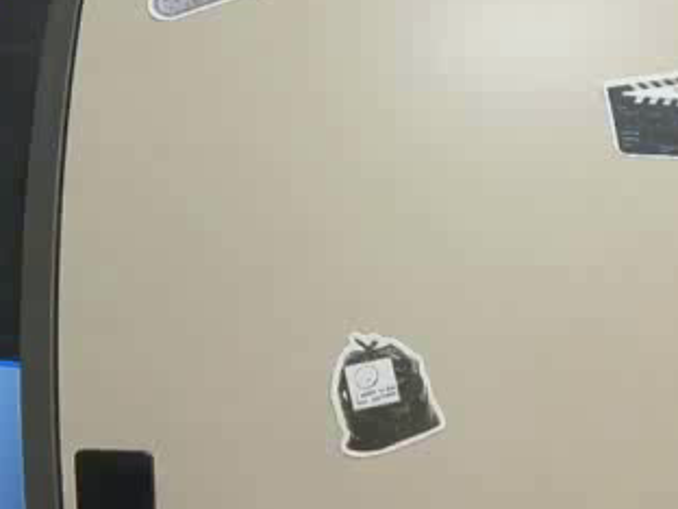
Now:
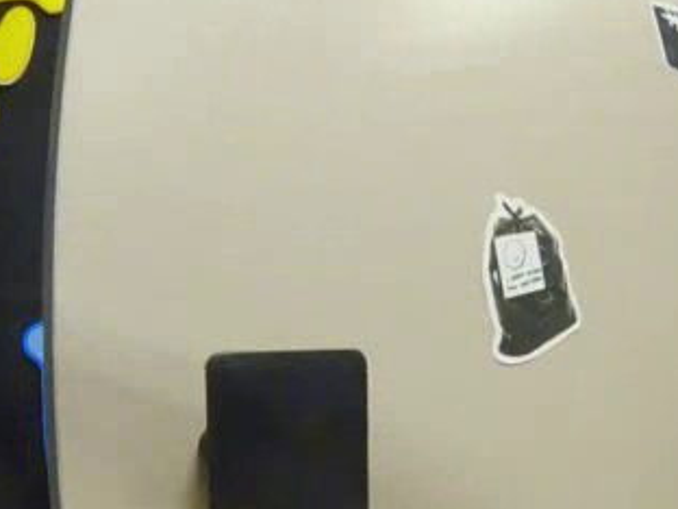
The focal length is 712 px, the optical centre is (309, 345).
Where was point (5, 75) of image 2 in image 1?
out of view
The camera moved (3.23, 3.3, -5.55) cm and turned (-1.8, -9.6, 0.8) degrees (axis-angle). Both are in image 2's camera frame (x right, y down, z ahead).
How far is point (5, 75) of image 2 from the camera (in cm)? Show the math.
Match in image 1: out of view, so can't triangulate
Depth by eye ≈ 77.5 cm
